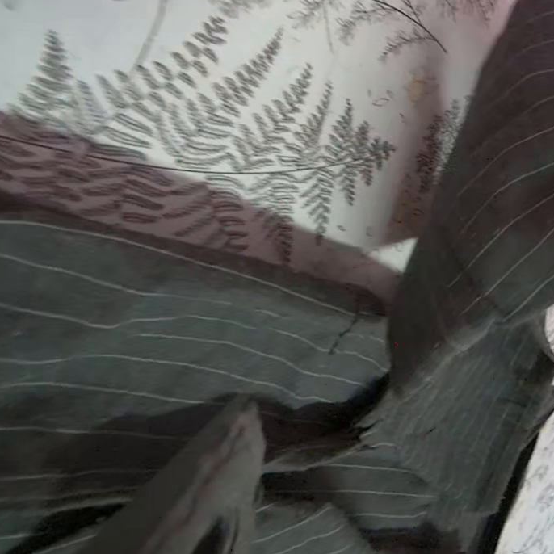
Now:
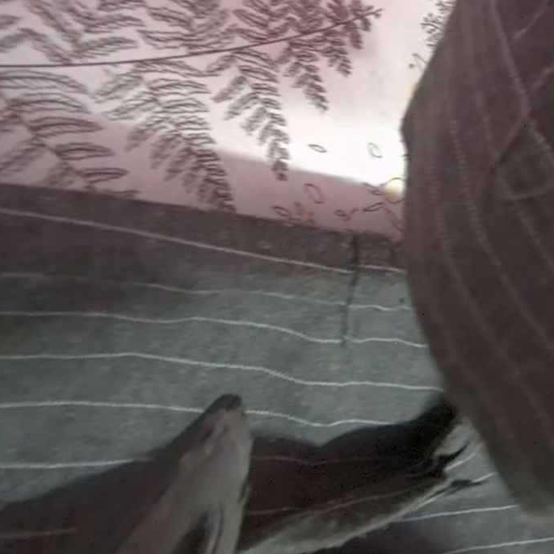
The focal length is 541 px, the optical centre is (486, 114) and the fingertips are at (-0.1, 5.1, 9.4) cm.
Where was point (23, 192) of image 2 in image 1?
[189, 247]
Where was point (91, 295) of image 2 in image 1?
[213, 308]
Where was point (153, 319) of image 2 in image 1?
[242, 324]
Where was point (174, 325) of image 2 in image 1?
[251, 329]
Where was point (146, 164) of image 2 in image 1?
[257, 231]
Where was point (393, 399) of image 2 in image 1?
[340, 388]
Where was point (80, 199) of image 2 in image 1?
[216, 253]
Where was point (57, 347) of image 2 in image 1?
[190, 334]
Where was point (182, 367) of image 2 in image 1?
[247, 353]
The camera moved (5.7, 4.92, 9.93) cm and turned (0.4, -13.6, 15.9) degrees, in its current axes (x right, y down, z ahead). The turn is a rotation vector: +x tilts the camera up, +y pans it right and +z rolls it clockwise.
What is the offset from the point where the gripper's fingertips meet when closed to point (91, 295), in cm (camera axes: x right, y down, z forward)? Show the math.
In image 1: (213, 308)
Lens distortion: small
Without the rotation = (213, 308) rotated by (-0.4, 13.6, -15.9) degrees = (415, 344)
Disparity in x = 415 − 91 = 324 px
Pixels from centre = 415 − 486 = -71 px
Depth = (focal length × move right − pixels from centre × move ahead) ÷ disparity = (541 × 5.7 − (-71) × 9.93) ÷ 324 = (3083.7 − (-705.03)) ÷ 324 = 3788.73 ÷ 324 = 11.7 cm
Right of the camera ≈ -8.5 cm
Down from the camera ≈ 3.6 cm
From the fingertips = (right, down, depth) − fingertips = (-8.5, 3.6, 11.7) − (-0.1, 5.1, 9.4) = (-8.4, -1.5, 2.3) cm
If I closed now, would that point be between the fingertips? no
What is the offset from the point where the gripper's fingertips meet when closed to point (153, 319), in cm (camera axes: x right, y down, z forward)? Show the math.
In image 1: (242, 324)
Lens distortion: small
Without the rotation = (242, 324) rotated by (-0.4, 13.6, -15.9) degrees = (444, 354)
Disparity in x = 444 − 153 = 291 px
Pixels from centre = 444 − 486 = -42 px
Depth = (focal length × move right − pixels from centre × move ahead) ÷ disparity = (541 × 5.7 − (-42) × 9.93) ÷ 291 = (3083.7 − (-417.06)) ÷ 291 = 3500.76 ÷ 291 = 12.0 cm
Right of the camera ≈ -7.4 cm
Down from the camera ≈ 4.2 cm
From the fingertips = (right, down, depth) − fingertips = (-7.4, 4.2, 12.0) − (-0.1, 5.1, 9.4) = (-7.3, -0.9, 2.6) cm
If I closed now, would that point be between the fingertips? no
